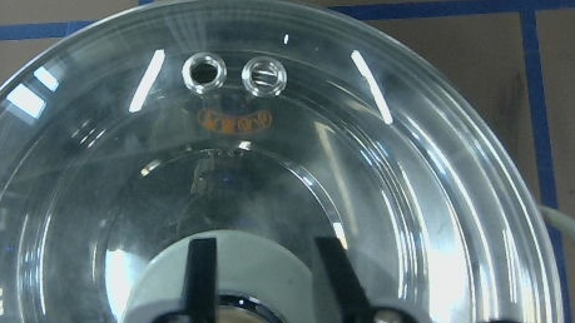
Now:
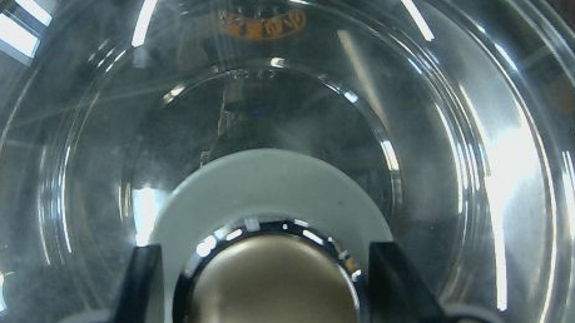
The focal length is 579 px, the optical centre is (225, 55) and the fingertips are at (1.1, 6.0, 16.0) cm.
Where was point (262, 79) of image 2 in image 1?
[232, 157]
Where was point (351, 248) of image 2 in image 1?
out of view
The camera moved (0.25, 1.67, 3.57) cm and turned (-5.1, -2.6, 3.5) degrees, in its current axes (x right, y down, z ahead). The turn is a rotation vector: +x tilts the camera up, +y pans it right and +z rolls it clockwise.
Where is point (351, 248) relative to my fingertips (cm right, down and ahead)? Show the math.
Match in image 1: out of view, so can't triangulate
Depth ≈ 14.6 cm
Right of the camera = (x − centre x) × depth ÷ focal length = (351 − 225) × 14.6 ÷ 579 = 3.2 cm
Down from the camera = (y − centre y) × depth ÷ focal length = (248 − 55) × 14.6 ÷ 579 = 4.9 cm
From the fingertips = (right, down, depth) − fingertips = (3.2, 4.9, 14.6) − (1.1, 6.0, 16.0) = (2.1, -1.1, -1.4) cm
Between the fingers? maybe
